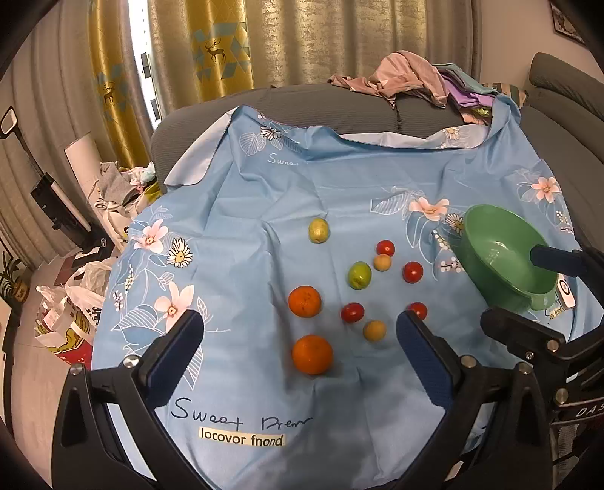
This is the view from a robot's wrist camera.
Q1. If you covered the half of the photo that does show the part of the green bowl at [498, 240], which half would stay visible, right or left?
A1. left

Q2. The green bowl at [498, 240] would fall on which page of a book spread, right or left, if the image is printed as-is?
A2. right

